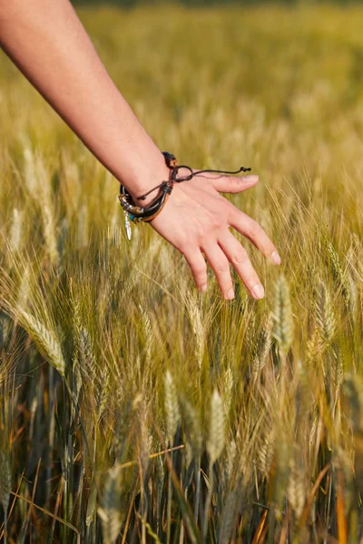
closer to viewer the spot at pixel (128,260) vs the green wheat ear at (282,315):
the green wheat ear at (282,315)
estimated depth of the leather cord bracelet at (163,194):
118.3 cm
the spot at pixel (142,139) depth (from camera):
116.4 cm
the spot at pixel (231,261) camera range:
120.3 cm
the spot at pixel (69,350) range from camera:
119.5 cm
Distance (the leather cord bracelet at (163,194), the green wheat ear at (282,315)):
20.9 cm
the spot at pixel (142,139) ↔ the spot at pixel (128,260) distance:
17.0 cm
